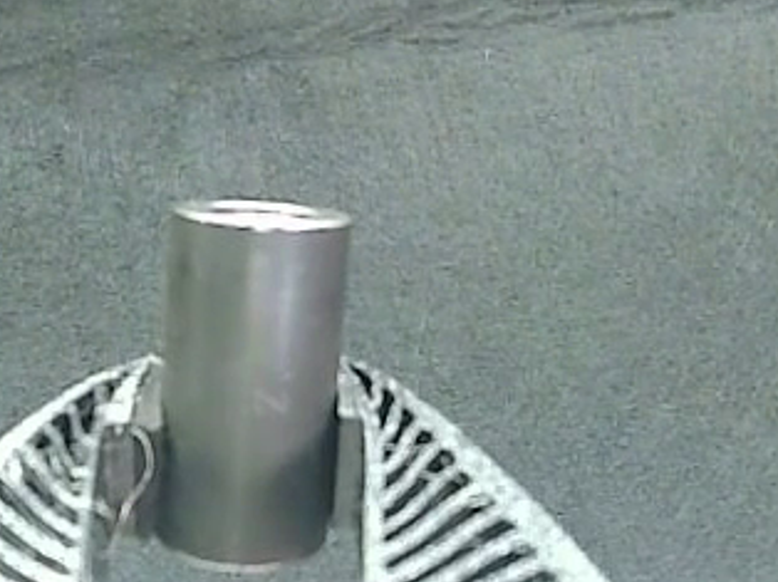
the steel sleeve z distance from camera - 11.5 cm
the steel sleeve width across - 1.8 cm
